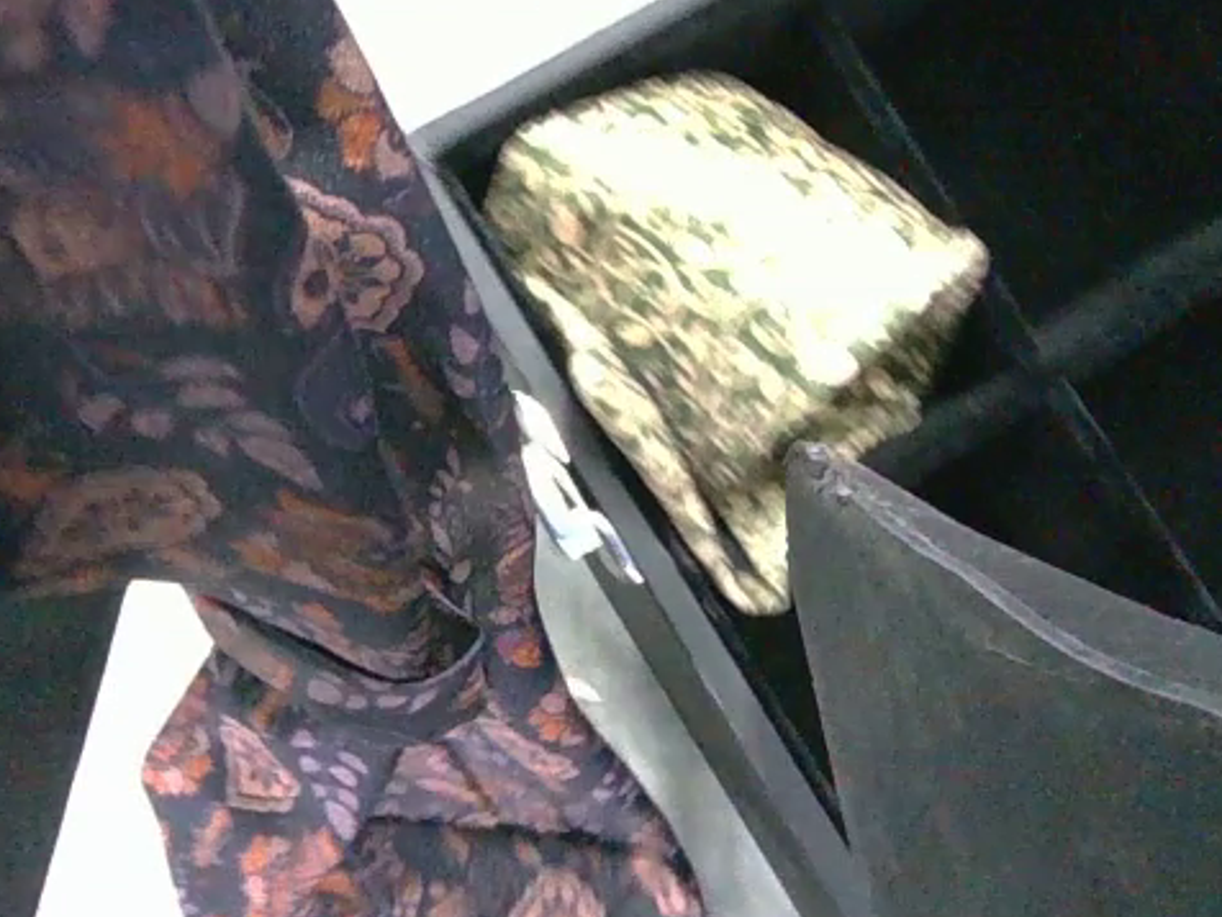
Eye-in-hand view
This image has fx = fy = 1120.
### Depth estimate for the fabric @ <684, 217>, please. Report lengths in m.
I'd estimate 0.177 m.

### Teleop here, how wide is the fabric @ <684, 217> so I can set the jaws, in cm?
About 8.2 cm.

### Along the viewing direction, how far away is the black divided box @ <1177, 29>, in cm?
Depth: 22.3 cm.

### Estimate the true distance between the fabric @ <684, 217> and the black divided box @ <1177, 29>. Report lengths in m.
Estimated: 0.125 m.

